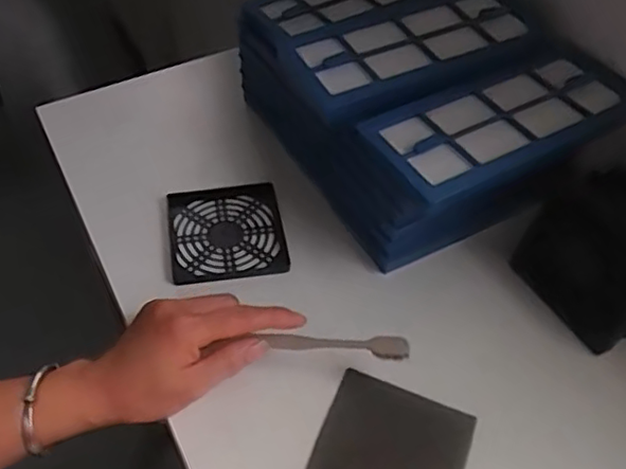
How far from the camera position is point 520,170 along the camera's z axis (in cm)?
48.3

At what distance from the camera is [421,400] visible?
0.468m

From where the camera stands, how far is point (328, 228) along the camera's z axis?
1.847 feet

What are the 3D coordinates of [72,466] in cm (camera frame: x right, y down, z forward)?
(-23.5, 22.7, 60.5)

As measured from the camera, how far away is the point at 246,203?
575mm

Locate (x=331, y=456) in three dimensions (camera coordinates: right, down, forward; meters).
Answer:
(0.011, 0.148, 0.435)

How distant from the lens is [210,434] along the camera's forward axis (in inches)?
17.20

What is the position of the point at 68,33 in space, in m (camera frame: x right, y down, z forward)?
(-0.635, -0.523, 1.609)

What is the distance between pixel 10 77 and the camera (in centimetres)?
163.5

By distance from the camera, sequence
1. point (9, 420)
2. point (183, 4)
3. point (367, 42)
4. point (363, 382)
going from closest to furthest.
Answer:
point (9, 420)
point (363, 382)
point (367, 42)
point (183, 4)

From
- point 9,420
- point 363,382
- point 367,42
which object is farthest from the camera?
point 367,42

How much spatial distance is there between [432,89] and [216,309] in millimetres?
235

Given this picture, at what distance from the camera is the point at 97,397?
41.9 centimetres

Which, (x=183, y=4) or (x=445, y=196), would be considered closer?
(x=445, y=196)

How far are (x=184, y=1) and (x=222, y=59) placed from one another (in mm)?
1019

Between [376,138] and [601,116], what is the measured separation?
0.163m

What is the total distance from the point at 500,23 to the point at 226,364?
0.370 metres

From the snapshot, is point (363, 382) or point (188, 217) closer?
point (363, 382)

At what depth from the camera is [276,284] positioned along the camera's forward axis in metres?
0.522

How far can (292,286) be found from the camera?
522mm

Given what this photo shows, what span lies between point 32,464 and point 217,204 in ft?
1.013
